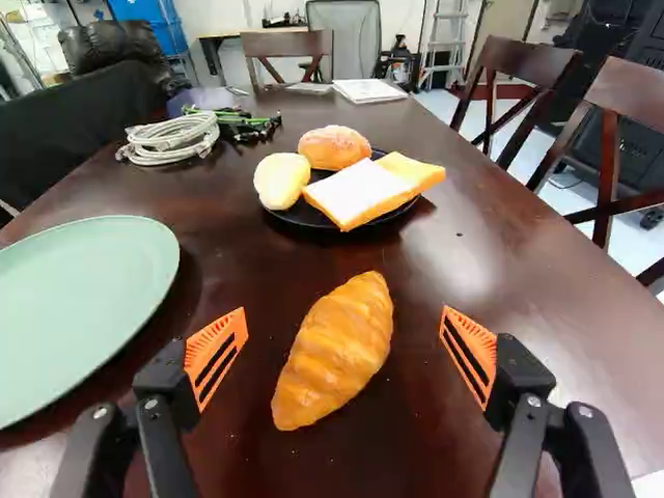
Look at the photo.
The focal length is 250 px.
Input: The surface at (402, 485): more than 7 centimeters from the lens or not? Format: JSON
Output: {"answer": true}
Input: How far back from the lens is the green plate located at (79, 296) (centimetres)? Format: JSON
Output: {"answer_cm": 24.2}
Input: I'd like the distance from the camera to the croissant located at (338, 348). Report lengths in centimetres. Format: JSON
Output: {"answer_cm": 16.6}
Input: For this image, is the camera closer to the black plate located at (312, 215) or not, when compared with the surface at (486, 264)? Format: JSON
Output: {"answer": false}
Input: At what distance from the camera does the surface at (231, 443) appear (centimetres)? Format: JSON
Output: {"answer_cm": 16.2}
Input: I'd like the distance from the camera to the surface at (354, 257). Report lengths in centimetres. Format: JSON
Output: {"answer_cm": 28.5}
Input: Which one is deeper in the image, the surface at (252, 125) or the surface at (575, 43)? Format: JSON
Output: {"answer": "surface at (575, 43)"}
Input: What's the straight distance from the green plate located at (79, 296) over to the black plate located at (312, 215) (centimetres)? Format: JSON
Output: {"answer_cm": 25.9}
